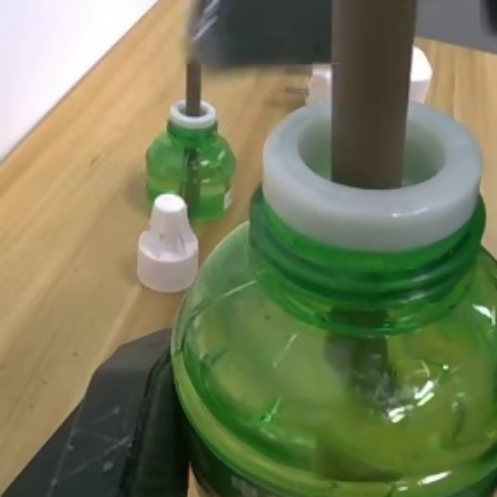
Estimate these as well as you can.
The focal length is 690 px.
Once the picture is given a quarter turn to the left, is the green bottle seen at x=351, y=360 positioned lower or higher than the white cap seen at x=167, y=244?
Higher.

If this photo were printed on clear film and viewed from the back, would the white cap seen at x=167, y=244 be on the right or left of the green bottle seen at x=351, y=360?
Right.

